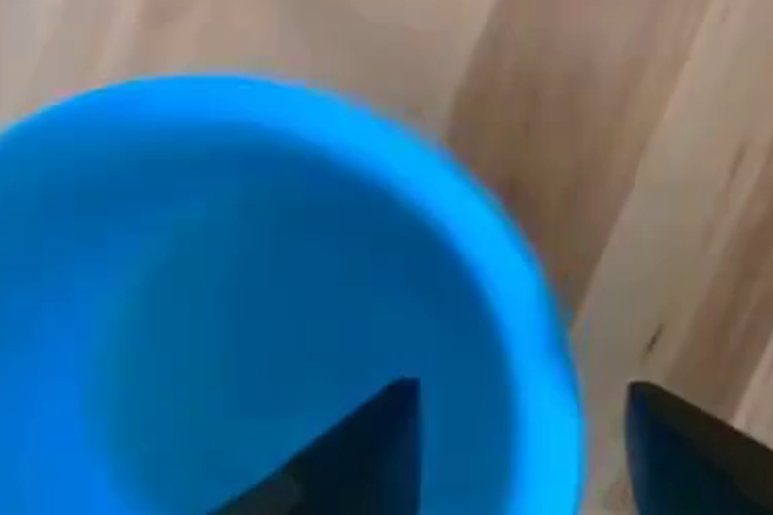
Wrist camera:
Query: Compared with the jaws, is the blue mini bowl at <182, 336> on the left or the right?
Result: left
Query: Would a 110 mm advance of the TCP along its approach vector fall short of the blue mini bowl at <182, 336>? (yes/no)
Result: no
